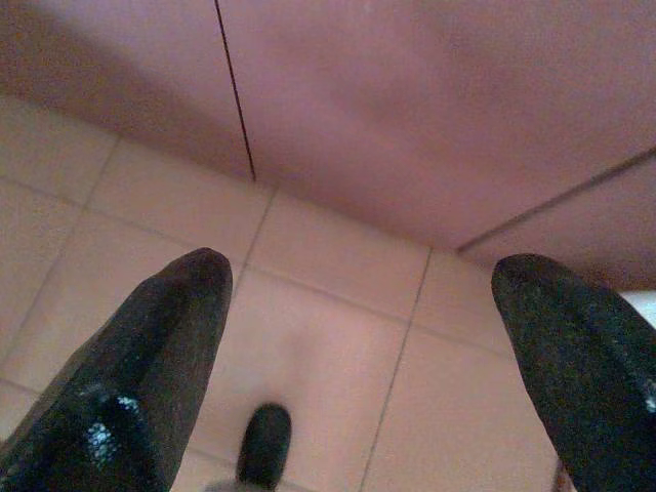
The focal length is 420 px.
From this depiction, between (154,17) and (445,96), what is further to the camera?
(154,17)

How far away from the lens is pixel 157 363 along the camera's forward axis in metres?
0.06

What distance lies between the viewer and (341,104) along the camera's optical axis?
39.6 cm

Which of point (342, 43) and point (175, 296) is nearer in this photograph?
point (175, 296)

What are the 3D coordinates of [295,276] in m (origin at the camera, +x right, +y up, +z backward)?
(-0.056, -0.058, -0.712)

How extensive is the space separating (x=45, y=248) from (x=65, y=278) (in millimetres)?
65

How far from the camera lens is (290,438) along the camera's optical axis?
0.64 m

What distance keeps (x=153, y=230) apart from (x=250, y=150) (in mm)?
257

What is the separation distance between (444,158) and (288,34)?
0.19 metres

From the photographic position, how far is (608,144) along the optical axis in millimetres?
312

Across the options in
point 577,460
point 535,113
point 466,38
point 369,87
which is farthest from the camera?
point 369,87

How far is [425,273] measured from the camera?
0.72 meters

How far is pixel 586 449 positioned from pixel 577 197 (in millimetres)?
390

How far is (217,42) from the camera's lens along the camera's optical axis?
0.38 meters

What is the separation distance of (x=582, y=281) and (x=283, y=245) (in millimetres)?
657

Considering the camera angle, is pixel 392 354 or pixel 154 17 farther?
pixel 392 354

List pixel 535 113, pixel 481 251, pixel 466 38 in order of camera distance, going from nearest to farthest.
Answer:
pixel 466 38, pixel 535 113, pixel 481 251

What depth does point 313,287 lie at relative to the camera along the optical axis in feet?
2.32

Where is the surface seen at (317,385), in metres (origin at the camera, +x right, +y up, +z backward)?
(-0.017, -0.233, -0.671)

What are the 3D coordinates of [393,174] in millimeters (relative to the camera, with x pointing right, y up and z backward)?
(78, 81, -495)

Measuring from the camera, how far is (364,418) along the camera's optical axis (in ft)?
2.17

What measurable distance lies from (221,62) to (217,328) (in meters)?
0.38

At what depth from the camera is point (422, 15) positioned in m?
0.26
